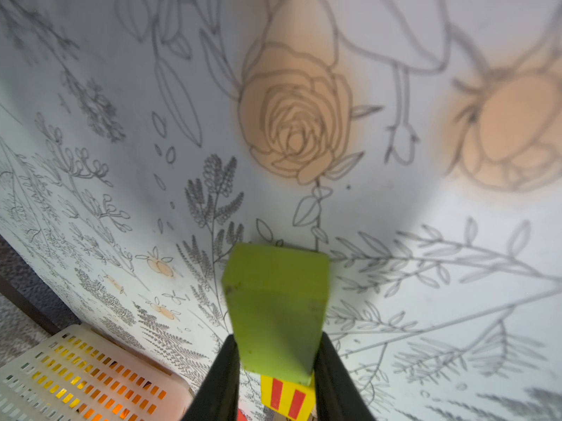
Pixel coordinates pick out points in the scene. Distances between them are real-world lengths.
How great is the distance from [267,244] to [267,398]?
0.094m

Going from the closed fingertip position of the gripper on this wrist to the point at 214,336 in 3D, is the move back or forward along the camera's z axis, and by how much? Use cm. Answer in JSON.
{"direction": "forward", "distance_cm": 6.0}

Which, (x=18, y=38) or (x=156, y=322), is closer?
(x=18, y=38)

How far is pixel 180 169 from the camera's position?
78mm

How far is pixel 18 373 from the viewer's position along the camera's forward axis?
244 millimetres

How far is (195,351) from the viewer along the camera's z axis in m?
0.193

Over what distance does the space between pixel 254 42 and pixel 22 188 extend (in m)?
0.177

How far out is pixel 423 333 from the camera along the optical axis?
0.079 m

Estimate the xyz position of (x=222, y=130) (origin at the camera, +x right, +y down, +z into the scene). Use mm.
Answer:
(-16, -20, 63)

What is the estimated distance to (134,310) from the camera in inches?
7.65

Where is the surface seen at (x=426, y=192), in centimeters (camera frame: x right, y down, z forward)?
(3.2, -0.4, 5.3)

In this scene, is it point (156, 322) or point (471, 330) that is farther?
point (156, 322)

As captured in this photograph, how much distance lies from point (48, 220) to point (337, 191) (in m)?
0.193

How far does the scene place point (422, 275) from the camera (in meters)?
0.066

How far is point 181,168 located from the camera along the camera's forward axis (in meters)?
0.077

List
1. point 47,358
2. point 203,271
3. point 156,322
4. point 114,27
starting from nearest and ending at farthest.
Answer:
point 114,27
point 203,271
point 156,322
point 47,358

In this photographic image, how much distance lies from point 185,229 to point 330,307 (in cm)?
6.4

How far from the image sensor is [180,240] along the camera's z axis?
0.337 feet

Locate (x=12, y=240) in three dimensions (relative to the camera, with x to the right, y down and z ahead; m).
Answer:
(-0.261, 0.027, 0.220)

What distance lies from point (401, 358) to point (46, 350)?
0.383 m

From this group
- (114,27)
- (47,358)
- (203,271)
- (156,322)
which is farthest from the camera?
(47,358)

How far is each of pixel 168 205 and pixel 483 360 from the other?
0.118m

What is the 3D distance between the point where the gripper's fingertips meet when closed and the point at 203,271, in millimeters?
45

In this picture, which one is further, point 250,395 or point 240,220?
point 250,395

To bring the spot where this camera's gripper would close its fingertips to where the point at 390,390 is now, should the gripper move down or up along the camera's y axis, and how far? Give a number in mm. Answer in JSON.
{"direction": "down", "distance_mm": 25}

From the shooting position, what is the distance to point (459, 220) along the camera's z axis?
0.176 ft

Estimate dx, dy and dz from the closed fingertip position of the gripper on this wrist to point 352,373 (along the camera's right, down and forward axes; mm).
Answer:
(36, 21, 18)
